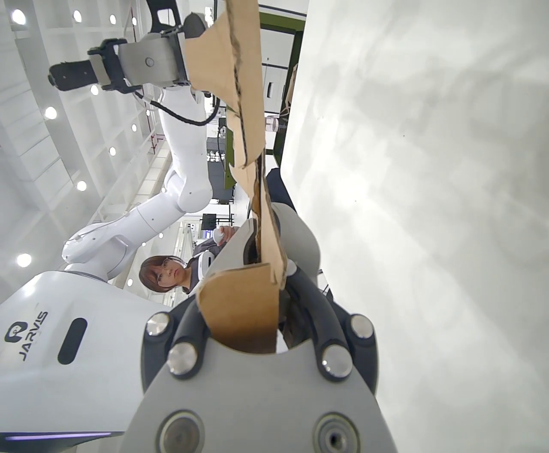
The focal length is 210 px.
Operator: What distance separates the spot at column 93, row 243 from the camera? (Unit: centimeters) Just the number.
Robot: 46.4
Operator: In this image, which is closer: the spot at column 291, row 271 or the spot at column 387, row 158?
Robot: spot at column 291, row 271
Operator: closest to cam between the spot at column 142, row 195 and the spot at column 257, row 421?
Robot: spot at column 257, row 421
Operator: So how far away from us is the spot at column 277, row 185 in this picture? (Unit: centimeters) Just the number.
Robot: 78.5
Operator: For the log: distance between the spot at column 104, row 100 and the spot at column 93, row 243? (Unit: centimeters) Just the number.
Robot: 638.0
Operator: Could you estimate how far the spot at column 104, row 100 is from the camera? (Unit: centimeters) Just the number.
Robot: 480.8
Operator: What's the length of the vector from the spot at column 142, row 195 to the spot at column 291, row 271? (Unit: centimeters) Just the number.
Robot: 689.7
